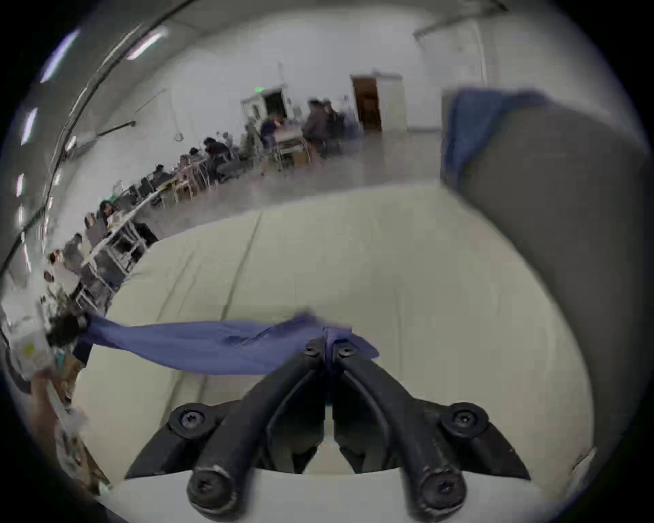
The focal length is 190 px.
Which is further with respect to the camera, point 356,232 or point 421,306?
point 356,232

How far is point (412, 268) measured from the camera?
0.49m

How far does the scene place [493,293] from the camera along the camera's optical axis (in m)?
0.36

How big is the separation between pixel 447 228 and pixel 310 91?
21.476 feet

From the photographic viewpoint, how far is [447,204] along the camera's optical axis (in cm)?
68.8

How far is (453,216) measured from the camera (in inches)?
24.53

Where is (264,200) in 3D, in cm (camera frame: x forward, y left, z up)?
(244.3, 83.3, 82.0)

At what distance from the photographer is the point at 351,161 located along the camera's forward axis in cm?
310.0

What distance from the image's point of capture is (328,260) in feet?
1.88

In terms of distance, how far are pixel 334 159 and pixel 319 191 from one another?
151.6cm

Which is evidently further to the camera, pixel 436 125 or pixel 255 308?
pixel 436 125

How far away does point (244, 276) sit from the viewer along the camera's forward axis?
59.2 cm

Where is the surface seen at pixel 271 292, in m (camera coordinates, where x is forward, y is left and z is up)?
(0.520, 0.154, -0.087)

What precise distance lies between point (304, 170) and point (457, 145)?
3006mm

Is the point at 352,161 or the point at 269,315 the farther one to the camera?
the point at 352,161

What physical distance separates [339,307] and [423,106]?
24.834ft

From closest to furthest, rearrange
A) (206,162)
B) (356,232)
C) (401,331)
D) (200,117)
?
(401,331)
(356,232)
(206,162)
(200,117)

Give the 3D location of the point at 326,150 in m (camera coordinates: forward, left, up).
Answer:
(3.672, -0.001, 2.347)

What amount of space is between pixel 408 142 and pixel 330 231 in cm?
477.9

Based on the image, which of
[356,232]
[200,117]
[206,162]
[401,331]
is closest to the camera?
[401,331]

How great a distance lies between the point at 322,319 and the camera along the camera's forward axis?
17.00 inches

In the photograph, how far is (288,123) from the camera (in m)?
3.21

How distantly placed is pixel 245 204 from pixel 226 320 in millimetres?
2428
